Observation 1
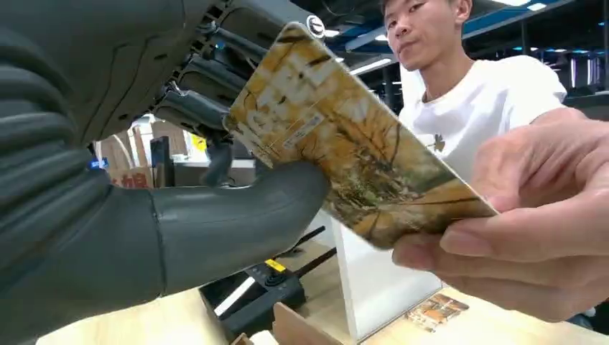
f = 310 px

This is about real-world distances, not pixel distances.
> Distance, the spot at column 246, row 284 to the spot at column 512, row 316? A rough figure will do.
around 37 centimetres
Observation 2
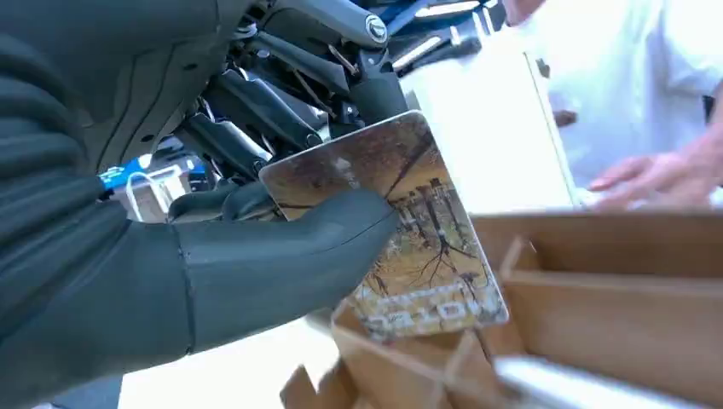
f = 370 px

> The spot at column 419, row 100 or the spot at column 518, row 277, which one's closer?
the spot at column 518, row 277
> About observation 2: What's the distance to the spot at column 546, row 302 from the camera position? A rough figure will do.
around 16 centimetres
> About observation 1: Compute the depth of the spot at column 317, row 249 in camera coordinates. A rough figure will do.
around 68 centimetres
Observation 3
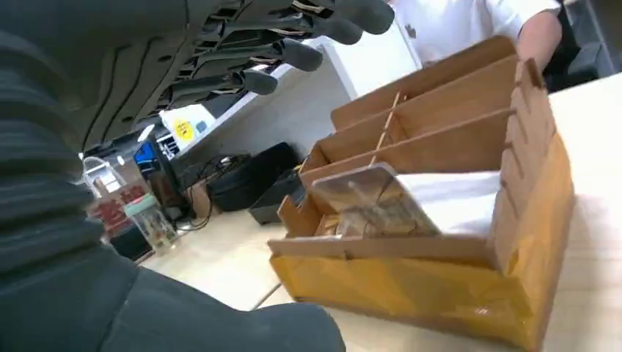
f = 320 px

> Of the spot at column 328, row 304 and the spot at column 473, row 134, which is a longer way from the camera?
the spot at column 328, row 304
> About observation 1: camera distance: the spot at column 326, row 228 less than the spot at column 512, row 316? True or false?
false
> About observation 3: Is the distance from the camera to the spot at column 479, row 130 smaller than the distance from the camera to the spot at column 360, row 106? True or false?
true
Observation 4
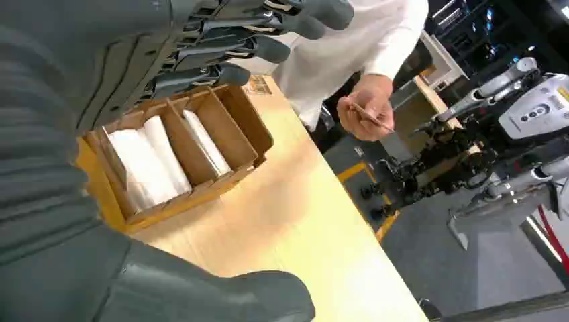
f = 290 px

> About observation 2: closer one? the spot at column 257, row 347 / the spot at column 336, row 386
the spot at column 336, row 386
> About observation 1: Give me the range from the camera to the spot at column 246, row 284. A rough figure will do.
around 49 centimetres
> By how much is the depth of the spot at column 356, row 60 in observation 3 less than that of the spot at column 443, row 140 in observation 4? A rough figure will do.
122 centimetres
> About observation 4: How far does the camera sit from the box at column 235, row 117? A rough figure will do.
around 33 centimetres
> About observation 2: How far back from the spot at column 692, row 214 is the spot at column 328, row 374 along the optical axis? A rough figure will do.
around 10 centimetres
